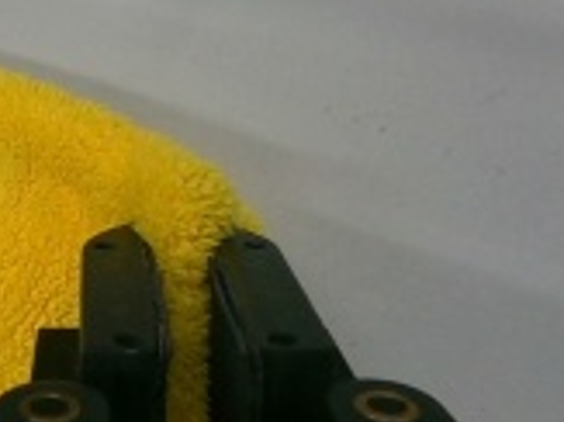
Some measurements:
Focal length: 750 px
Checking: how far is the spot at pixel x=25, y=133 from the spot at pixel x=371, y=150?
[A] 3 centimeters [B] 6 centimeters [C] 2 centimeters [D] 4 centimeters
B
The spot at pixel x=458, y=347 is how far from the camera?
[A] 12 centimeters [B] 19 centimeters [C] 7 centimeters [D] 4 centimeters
A
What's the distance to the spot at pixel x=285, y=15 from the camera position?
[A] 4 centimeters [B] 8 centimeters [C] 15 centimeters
C
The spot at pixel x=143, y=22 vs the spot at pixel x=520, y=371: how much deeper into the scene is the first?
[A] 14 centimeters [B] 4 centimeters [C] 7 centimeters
B
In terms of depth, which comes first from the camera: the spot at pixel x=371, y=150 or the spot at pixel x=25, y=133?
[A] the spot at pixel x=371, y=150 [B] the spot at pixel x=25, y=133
B
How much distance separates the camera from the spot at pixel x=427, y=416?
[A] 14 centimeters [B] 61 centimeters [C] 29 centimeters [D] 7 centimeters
D
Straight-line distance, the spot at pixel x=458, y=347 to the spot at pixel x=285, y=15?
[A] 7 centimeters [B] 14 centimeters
A
